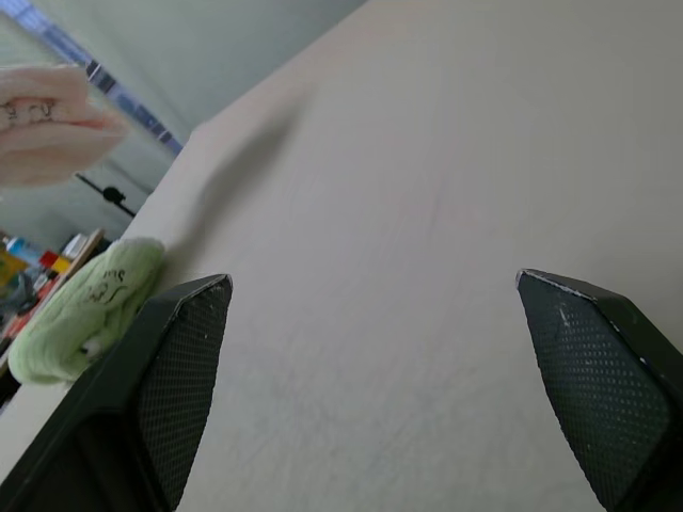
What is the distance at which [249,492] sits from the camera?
0.185 m

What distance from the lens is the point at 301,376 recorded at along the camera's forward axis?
0.208m

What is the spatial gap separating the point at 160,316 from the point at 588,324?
0.074 metres

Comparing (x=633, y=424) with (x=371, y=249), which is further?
(x=371, y=249)

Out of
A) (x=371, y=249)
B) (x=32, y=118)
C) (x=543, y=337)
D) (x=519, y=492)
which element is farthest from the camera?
(x=32, y=118)

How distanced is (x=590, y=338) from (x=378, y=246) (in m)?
0.159

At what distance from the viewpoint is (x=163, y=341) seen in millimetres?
65

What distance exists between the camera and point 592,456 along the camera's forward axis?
0.071m

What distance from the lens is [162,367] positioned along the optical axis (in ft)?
0.208

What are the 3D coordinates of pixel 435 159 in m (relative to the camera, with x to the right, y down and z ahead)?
(0.057, -0.054, 0.242)

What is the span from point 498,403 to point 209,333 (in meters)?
0.098

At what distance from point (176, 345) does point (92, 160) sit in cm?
44.9

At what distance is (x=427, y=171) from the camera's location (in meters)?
0.241

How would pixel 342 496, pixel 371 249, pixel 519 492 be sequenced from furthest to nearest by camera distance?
1. pixel 371 249
2. pixel 342 496
3. pixel 519 492

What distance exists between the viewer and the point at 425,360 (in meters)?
0.165

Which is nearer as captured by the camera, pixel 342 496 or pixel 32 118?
pixel 342 496

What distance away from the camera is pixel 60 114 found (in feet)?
1.317

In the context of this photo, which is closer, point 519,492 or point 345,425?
point 519,492

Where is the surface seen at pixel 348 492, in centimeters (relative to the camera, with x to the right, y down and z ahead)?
(0.4, 8.8, 15.3)

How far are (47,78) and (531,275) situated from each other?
45.8cm

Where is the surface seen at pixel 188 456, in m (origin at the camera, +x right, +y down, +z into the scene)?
(-0.026, 0.035, 0.072)

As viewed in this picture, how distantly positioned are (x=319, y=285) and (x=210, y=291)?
0.160 m

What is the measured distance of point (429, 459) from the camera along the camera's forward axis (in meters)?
0.140
